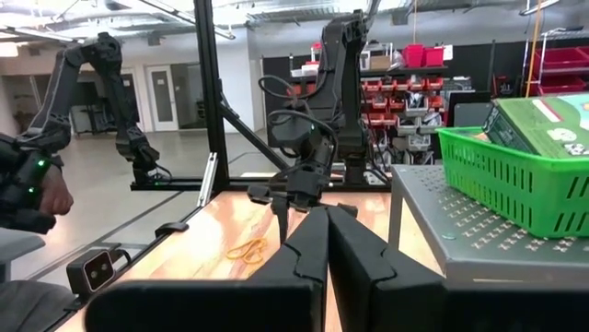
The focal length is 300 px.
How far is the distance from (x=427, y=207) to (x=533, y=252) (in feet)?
0.27

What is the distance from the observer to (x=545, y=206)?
0.18 meters

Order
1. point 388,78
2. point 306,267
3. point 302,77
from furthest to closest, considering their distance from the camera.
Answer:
point 302,77 → point 388,78 → point 306,267

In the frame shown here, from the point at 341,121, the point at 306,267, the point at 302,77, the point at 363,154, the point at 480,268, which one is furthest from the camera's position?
the point at 302,77

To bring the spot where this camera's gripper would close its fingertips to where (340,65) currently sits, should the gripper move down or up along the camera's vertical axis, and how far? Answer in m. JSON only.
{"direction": "up", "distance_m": 0.215}

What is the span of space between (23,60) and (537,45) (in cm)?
714.9

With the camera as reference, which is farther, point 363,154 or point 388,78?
point 388,78

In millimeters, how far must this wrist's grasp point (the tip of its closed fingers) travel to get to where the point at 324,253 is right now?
40

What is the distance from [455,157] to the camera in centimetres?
27.8

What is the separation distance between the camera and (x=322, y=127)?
49.0 centimetres

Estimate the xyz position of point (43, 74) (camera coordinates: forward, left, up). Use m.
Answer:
(4.563, 3.914, 1.450)

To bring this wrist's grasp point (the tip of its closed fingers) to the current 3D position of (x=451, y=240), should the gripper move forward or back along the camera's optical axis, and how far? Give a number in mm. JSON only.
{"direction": "forward", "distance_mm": 90}

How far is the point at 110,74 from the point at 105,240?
2.12 meters

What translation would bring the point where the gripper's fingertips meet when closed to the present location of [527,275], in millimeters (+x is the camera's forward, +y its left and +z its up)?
(62, -124, -44)

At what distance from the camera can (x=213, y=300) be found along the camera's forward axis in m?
0.03

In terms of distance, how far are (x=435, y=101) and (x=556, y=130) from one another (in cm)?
214.3

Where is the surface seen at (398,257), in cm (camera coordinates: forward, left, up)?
(6.6, -2.3, -2.0)

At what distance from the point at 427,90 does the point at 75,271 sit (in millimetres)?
2205

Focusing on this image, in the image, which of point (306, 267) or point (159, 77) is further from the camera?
point (159, 77)

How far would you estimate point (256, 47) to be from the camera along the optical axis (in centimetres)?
444.9

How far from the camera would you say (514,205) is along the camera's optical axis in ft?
0.68

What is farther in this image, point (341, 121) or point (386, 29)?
point (386, 29)

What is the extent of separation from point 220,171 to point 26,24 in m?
5.47

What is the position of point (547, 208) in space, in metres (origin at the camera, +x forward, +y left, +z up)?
(0.182, -0.155, -0.025)

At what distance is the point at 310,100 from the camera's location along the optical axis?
55.4 centimetres

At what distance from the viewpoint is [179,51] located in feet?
14.81

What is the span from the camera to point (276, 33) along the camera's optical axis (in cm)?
437.7
